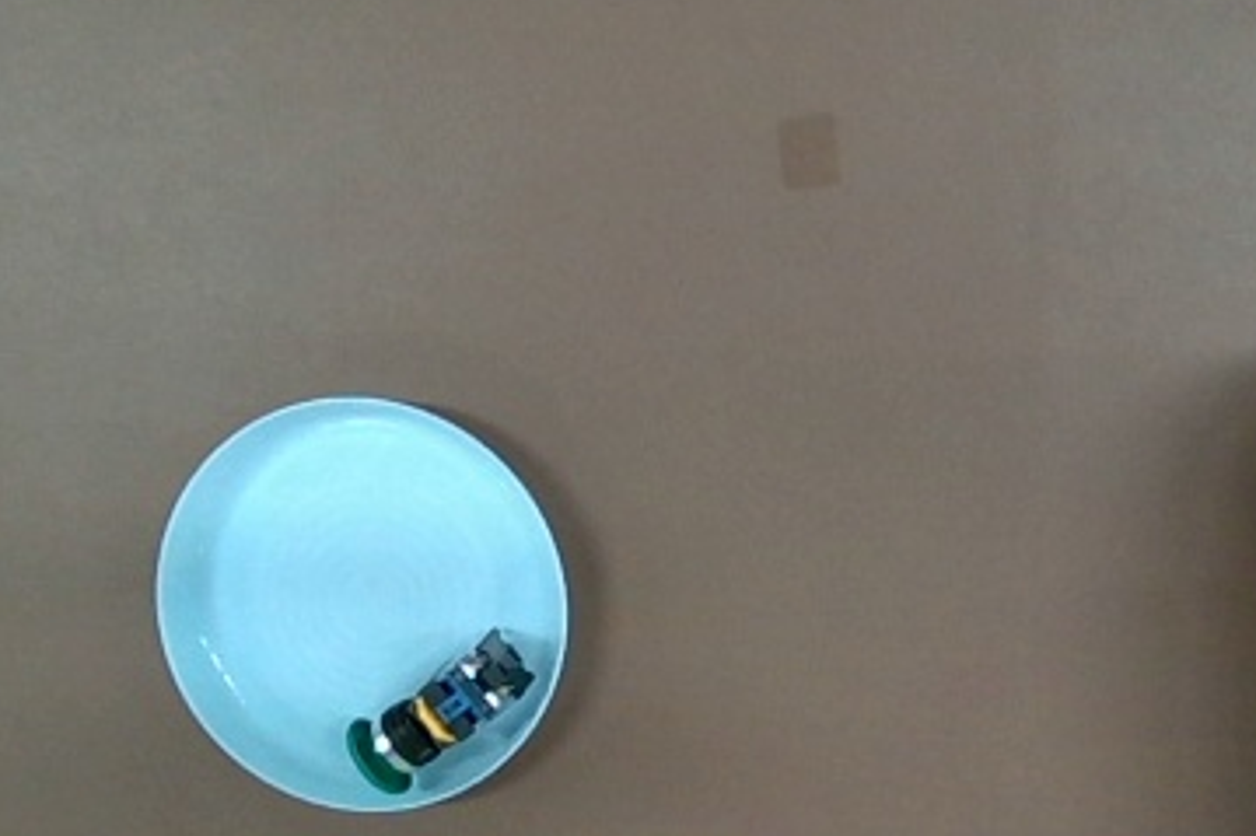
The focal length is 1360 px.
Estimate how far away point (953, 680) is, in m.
0.593
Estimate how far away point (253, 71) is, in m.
0.583
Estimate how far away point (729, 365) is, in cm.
58.3
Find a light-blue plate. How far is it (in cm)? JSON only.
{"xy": [348, 540], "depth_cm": 60.5}
